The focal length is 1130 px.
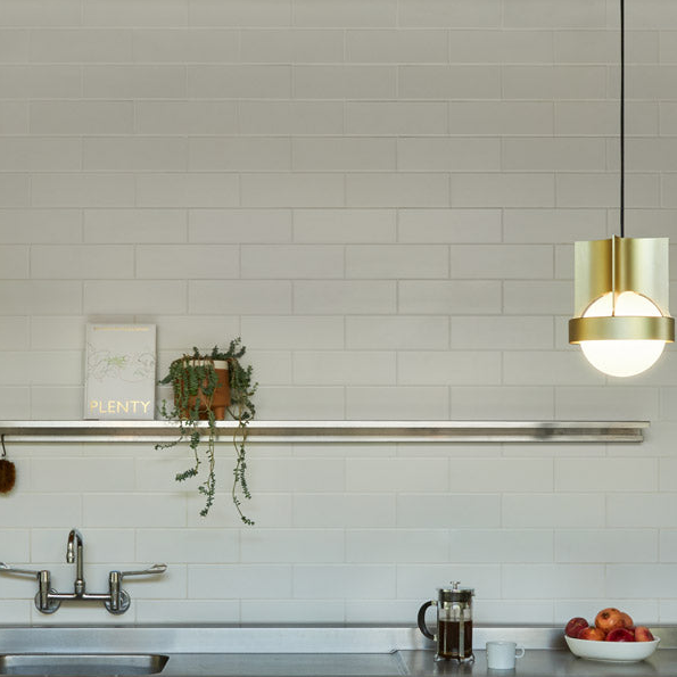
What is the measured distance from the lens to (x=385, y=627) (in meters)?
3.79

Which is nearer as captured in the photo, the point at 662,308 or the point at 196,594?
the point at 662,308

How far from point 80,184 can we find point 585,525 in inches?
83.3

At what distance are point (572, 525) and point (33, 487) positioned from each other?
1.87 metres

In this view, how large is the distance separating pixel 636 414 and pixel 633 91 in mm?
1131

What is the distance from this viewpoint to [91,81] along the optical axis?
3.94m

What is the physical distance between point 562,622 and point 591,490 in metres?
0.47

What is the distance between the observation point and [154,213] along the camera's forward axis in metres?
3.92

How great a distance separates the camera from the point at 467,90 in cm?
402

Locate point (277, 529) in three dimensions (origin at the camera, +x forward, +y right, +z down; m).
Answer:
(3.88, -0.21, 0.66)

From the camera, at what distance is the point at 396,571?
3.89 metres

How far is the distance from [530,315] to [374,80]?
985 millimetres

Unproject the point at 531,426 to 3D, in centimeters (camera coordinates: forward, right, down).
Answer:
(379, 64, 29)

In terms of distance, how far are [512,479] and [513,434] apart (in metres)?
0.16

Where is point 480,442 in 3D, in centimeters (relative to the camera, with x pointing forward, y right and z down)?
(394, 49, 36)

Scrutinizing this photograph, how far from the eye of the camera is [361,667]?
3.55 metres

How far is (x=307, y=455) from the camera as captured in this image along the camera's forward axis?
3.91m

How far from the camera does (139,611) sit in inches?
150

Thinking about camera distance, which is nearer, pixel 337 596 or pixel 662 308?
pixel 662 308

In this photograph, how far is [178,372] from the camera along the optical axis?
376 cm

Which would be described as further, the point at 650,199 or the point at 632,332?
the point at 650,199
